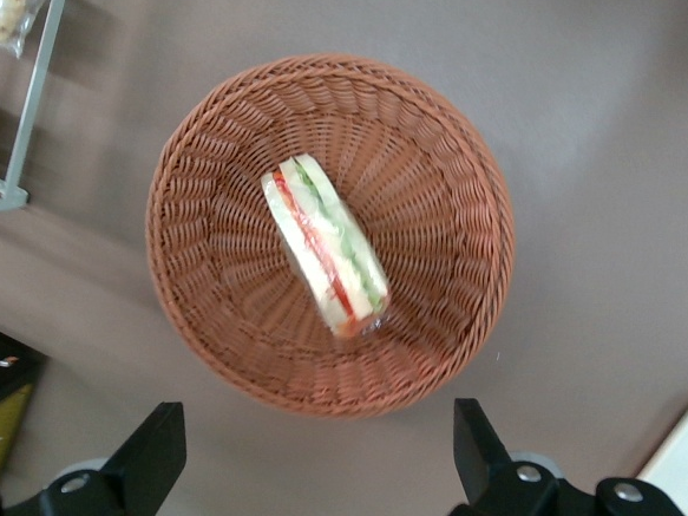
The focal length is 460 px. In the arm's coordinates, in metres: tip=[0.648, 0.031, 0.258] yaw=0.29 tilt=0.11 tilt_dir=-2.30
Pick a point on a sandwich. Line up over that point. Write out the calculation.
Sandwich: pixel (326, 246)
Going straight down, the gripper lands at: (351, 269)
Error right in the picture ≈ -0.018 m
Error up in the picture ≈ 0.012 m
Picture right, in the arm's axes = (cos(yaw), sin(yaw)) = (cos(0.29), sin(0.29)) = (0.958, 0.286)
Picture up, in the arm's axes = (-sin(yaw), cos(yaw)) = (-0.286, 0.958)
Move = error right · picture right + error up · picture up = -0.018 · (0.958, 0.286) + 0.012 · (-0.286, 0.958) = (-0.021, 0.006) m
Target = tip + move = (0.648, 0.031) + (-0.021, 0.006) = (0.627, 0.037) m
Length of the move = √((-0.021)² + 0.006²) = 0.022 m
Lined up already (within 0.02 m)? 0.022 ≥ 0.02, so no
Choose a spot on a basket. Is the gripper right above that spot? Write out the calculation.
Basket: pixel (207, 162)
Going straight down, the gripper lands at: (351, 269)
Error right in the picture ≈ -0.128 m
Error up in the picture ≈ 0.066 m
Picture right, in the arm's axes = (cos(yaw), sin(yaw)) = (cos(0.29), sin(0.29)) = (0.958, 0.286)
Picture up, in the arm's axes = (-sin(yaw), cos(yaw)) = (-0.286, 0.958)
Move = error right · picture right + error up · picture up = -0.128 · (0.958, 0.286) + 0.066 · (-0.286, 0.958) = (-0.141, 0.027) m
Target = tip + move = (0.648, 0.031) + (-0.141, 0.027) = (0.507, 0.058) m
Length of the move = √((-0.141)² + 0.027²) = 0.144 m
Lined up (within 0.02 m)? 0.144 ≥ 0.02, so no
